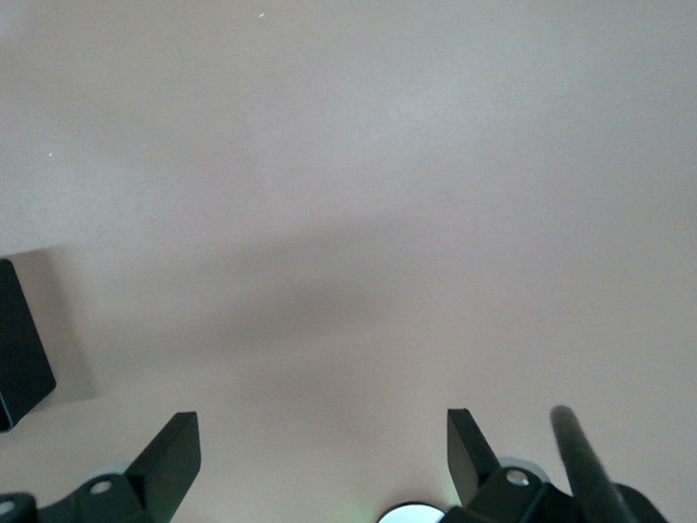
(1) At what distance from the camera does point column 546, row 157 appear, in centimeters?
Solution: It's about 57.9 centimeters away.
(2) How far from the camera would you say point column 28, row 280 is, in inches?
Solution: About 25.6 inches from the camera.
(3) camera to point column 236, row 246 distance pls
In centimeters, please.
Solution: It's about 62.7 centimeters away.
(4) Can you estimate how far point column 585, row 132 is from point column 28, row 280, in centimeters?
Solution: Just about 85.1 centimeters.
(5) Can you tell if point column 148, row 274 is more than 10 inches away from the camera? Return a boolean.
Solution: true
